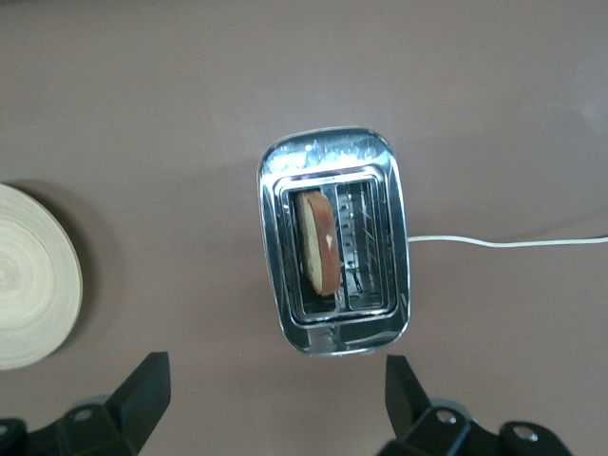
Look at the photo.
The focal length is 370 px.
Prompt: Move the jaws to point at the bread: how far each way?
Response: 2.4 centimeters right and 4.4 centimeters up

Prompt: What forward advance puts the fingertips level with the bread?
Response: roughly 19.5 centimeters

